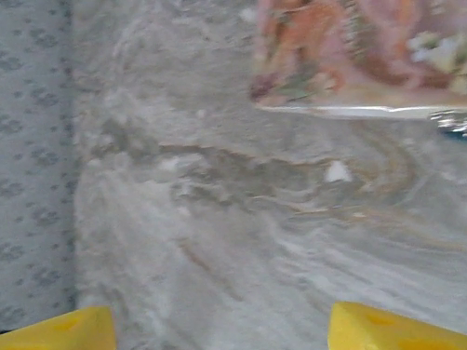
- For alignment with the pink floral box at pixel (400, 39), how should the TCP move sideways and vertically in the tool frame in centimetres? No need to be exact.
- Approximately 9 cm to the right and 6 cm up.
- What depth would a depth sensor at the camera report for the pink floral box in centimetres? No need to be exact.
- Its depth is about 17 cm.
